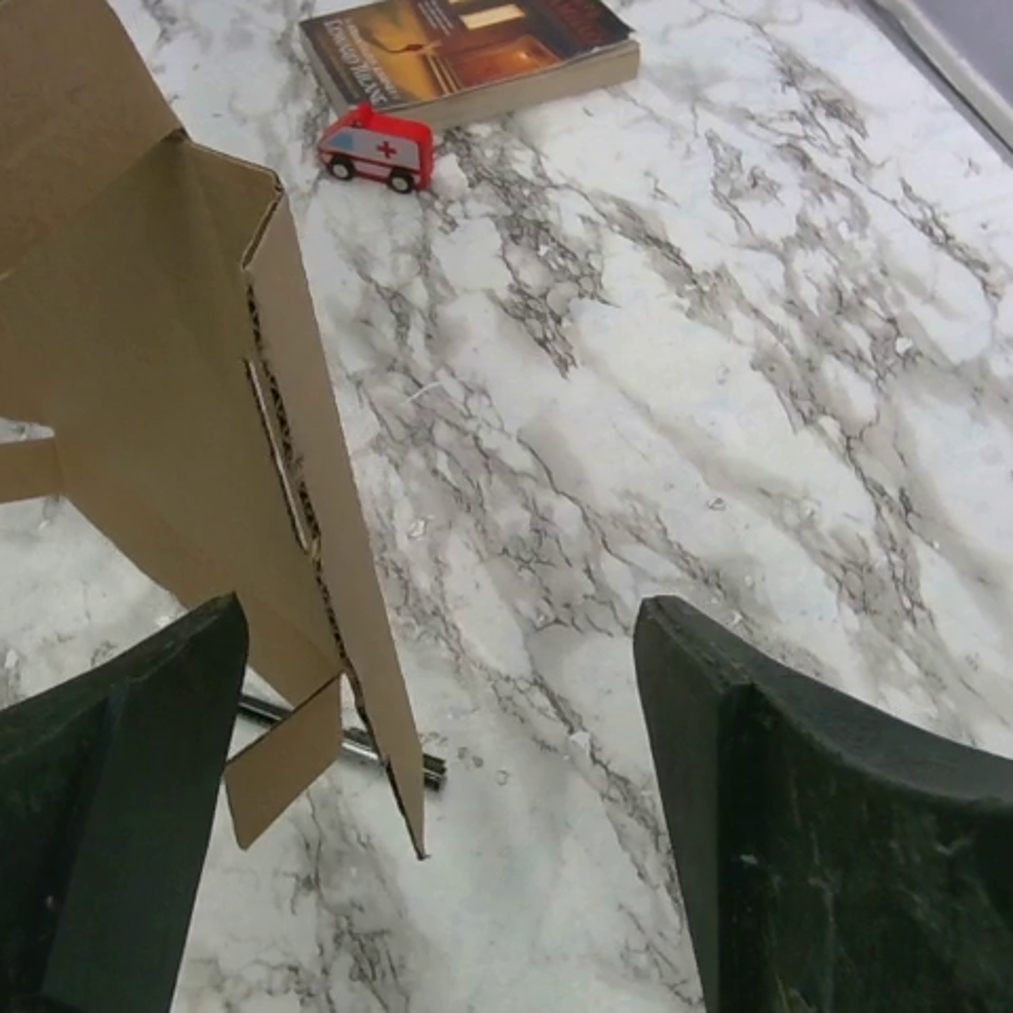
Teleop here, how wide is the red toy ambulance near x=376, y=146 so I can set the jaws?
Answer:
39 mm wide.
How much does the red toy ambulance near x=376, y=146 measure along its longest side?
Answer:
I'd guess 65 mm.
Tell me: the red toy ambulance near x=376, y=146 or the box near x=20, y=231, which is nearer the camera?
Answer:
The box, I think.
